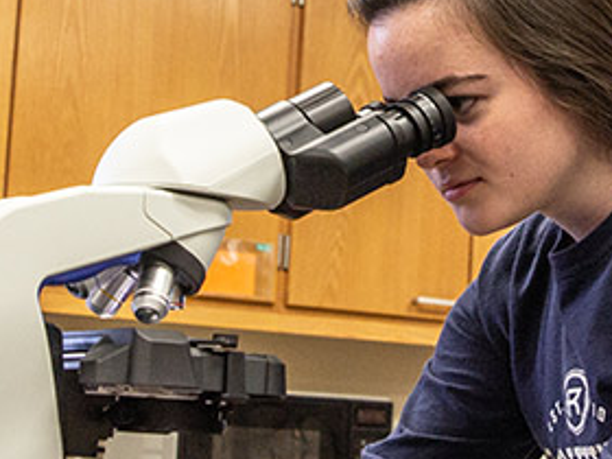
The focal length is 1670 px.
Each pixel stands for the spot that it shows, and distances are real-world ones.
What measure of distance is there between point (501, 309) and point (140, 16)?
1.97m

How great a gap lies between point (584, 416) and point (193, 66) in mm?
2151

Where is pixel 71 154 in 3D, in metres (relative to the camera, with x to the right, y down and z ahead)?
(-0.43, -0.14, 3.15)

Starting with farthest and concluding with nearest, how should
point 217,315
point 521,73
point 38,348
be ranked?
1. point 217,315
2. point 521,73
3. point 38,348

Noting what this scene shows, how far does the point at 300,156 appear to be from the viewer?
107 cm

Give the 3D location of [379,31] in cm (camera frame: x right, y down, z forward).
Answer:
(5, -15, 123)

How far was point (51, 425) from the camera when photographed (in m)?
1.00

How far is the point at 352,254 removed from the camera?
3.41 metres

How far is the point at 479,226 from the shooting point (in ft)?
4.02

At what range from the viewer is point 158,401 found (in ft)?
3.34

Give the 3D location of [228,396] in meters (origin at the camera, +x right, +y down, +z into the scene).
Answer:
(-0.05, 0.10, 1.02)

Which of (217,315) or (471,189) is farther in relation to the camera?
(217,315)

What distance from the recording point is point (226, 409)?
1052mm

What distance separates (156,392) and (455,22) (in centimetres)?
36

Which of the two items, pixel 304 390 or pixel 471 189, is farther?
pixel 304 390

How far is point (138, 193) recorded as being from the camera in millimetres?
1025

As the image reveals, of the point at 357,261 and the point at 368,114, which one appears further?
the point at 357,261

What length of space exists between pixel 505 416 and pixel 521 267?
0.42ft

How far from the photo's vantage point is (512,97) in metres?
1.18

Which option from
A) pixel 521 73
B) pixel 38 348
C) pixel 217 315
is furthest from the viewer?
pixel 217 315

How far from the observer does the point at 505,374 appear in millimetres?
1388

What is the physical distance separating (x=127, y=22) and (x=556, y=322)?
6.77 feet

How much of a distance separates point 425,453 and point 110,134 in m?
1.91
